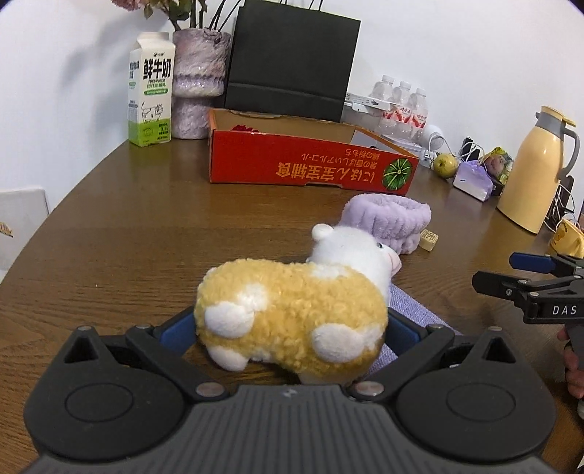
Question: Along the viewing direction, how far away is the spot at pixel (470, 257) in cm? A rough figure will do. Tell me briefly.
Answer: 30 cm or so.

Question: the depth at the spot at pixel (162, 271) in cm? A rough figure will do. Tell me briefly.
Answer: Around 19 cm.

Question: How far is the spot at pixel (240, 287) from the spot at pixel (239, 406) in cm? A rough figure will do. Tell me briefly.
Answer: ~7 cm

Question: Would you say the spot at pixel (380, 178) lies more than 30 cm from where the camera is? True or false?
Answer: true

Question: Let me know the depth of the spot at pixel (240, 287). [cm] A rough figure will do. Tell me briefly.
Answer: About 12 cm.

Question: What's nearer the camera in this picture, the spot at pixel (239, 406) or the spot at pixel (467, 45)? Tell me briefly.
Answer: The spot at pixel (239, 406), I think.

